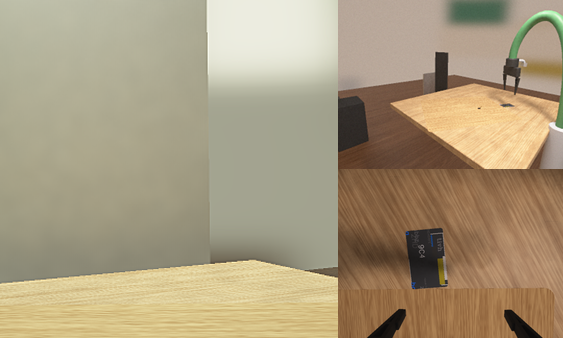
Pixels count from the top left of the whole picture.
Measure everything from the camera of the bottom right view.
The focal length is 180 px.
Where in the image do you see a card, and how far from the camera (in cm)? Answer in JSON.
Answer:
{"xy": [426, 258], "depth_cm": 26.3}

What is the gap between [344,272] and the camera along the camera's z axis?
27.2 cm

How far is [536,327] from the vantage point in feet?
0.879

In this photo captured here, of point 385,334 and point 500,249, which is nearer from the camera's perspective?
point 385,334

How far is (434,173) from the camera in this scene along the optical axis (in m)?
0.251

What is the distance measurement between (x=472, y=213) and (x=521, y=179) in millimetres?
80

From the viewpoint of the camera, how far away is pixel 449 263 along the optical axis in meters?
0.264

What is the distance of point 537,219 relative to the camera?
25.1cm

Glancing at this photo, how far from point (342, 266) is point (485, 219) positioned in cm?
22.2

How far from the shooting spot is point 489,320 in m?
0.270

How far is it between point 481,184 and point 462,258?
0.345 ft

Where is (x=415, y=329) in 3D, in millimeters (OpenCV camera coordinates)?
(-53, 115, 276)

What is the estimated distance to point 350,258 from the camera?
26.9cm

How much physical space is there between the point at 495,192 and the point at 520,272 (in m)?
0.118

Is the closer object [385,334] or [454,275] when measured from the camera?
[385,334]

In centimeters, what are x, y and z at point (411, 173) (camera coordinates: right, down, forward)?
(-5.5, -11.2, 25.2)

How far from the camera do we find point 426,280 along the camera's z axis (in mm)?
267
